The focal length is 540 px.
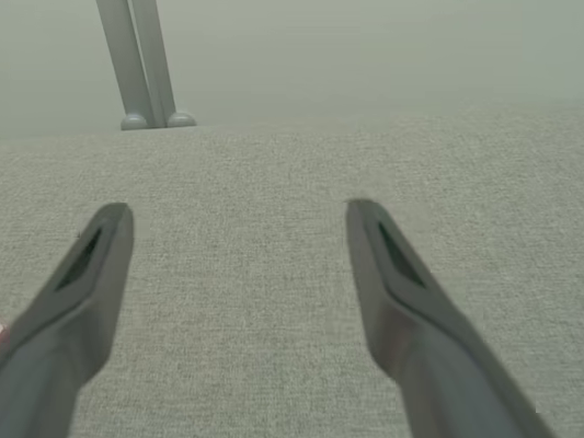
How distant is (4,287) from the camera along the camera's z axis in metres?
0.281

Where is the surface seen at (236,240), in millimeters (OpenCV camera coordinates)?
(-32, 12, 308)

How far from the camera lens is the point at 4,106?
0.727m

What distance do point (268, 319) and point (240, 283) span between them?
2.9cm

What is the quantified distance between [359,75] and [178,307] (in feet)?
1.665

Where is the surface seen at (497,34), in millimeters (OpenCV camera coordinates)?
(245, -222, 668)

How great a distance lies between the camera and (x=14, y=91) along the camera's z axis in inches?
28.04

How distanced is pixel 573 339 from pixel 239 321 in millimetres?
146

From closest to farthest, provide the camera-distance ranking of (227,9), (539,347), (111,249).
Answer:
(111,249), (539,347), (227,9)

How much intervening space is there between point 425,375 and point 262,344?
0.588ft

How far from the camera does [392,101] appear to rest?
722 mm

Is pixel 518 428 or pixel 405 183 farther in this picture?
pixel 405 183

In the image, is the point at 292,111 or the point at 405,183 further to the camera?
the point at 292,111

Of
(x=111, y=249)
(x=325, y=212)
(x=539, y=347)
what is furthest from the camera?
(x=325, y=212)

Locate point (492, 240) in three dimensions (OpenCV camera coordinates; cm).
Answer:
(10.5, 1.1, 30.6)

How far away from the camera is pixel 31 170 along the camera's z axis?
0.386 metres

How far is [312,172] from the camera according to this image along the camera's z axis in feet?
1.201

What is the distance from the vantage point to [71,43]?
0.673 meters

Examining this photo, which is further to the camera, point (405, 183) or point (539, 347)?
point (405, 183)

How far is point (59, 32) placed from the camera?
2.173 ft

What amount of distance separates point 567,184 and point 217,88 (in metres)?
0.475

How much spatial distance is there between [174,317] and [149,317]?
1.3cm

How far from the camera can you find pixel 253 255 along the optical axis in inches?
11.67
